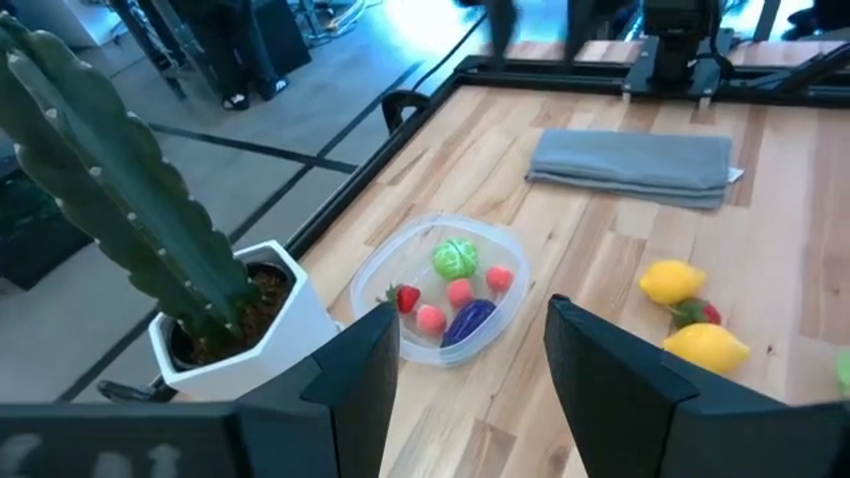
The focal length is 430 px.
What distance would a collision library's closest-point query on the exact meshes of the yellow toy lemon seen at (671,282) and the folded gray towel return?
approximately 119 millimeters

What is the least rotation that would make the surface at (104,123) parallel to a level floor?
approximately 87°

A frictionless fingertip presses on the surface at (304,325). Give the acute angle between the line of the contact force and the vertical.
approximately 87°

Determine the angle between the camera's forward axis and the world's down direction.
approximately 46°

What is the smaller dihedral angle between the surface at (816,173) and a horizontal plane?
approximately 0°

